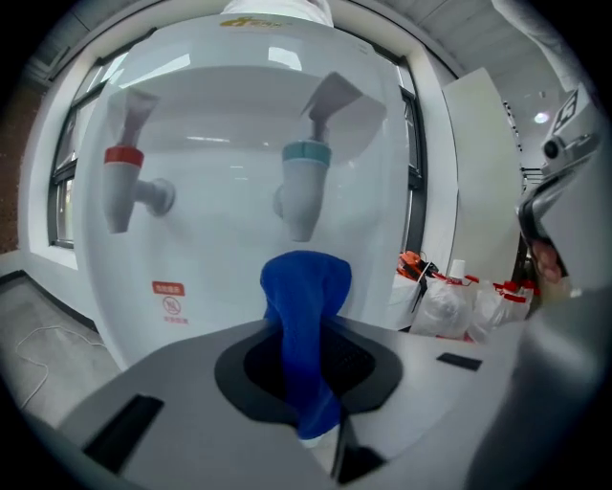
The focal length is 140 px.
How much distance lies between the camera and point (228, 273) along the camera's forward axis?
4.30 inches

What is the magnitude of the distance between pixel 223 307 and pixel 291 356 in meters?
0.07

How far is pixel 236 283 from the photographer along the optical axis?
4.41 inches

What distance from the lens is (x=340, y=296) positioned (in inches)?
4.60

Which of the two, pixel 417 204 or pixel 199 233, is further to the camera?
pixel 417 204

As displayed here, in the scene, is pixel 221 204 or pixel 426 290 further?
pixel 426 290

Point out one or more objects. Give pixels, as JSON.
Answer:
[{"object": "water dispenser", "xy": [216, 245]}, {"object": "single blue cloth", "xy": [308, 287]}, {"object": "red prohibition-sign sticker", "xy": [169, 300]}]

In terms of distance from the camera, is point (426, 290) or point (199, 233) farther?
point (426, 290)

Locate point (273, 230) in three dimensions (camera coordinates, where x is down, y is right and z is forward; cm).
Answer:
(-1.4, -2.7, 11.3)

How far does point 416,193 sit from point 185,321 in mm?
1347

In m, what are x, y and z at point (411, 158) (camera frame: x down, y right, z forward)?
(-0.691, 0.811, 0.874)

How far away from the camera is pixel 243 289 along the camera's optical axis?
0.11 meters

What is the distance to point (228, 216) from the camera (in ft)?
0.34

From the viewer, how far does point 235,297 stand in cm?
11.3

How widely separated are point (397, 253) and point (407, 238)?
3.809 feet

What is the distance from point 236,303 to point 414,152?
54.98 inches

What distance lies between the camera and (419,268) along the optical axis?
73.2cm

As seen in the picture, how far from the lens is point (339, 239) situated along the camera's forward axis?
12.6 centimetres
